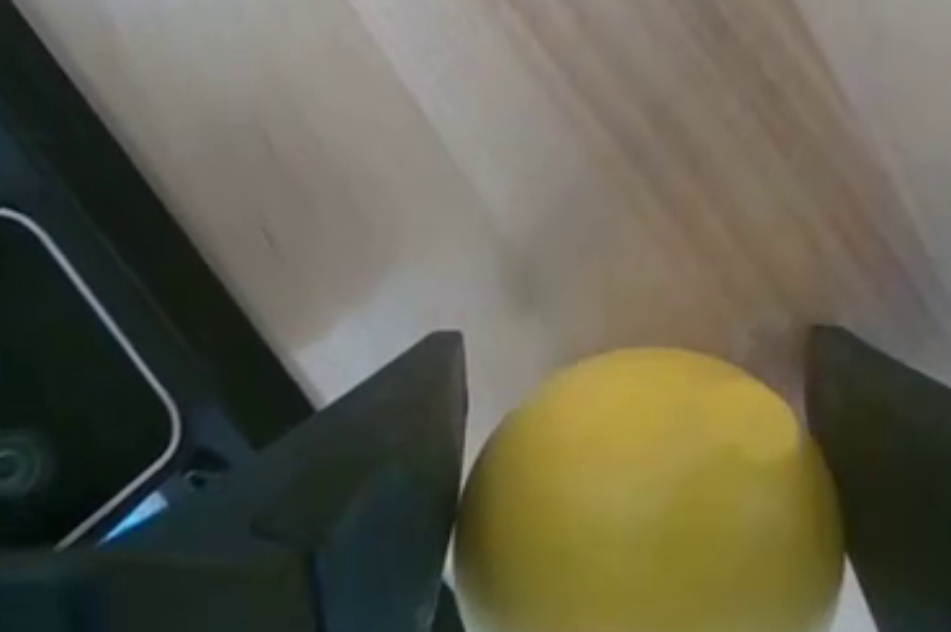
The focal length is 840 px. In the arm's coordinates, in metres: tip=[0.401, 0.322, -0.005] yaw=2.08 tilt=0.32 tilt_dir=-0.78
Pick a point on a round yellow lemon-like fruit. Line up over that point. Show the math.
Round yellow lemon-like fruit: at (651, 517)
Going straight down, the gripper lands at: (661, 378)
Offset right in the picture ≈ 0.005 m
Offset up in the picture ≈ 0.001 m
Picture right, in the arm's axes = (cos(yaw), sin(yaw)) = (cos(2.08), sin(2.08)) = (-0.487, 0.873)
Picture up, in the arm's axes = (-sin(yaw), cos(yaw)) = (-0.873, -0.487)
Move = offset right × picture right + offset up × picture up = 0.005 × (-0.487, 0.873) + 0.001 × (-0.873, -0.487) = (-0.003, 0.004) m
New position = tip + move = (0.401, 0.322) + (-0.003, 0.004) = (0.398, 0.326) m
Length of the move = √((-0.003)² + 0.004²) = 0.005 m
Lined up before moving (within 0.02 m)? 0.005 < 0.02, so yes
